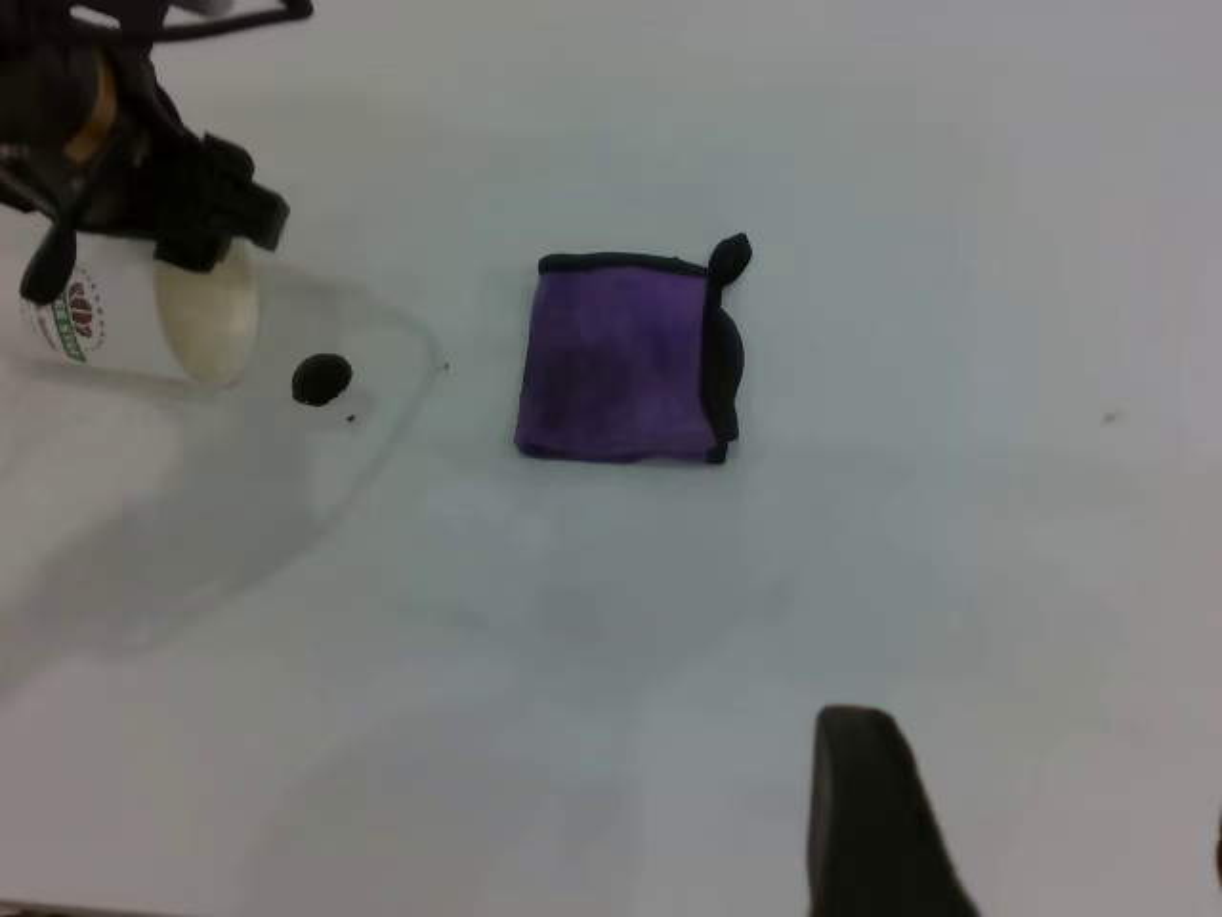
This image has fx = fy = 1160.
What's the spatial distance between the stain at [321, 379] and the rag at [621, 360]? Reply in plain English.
The 3D distance between the stain at [321, 379] and the rag at [621, 360] comes to 159 millimetres.
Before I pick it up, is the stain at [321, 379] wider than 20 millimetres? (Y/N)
Y
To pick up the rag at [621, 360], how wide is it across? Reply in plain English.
The width across the rag at [621, 360] works out to 111 millimetres.
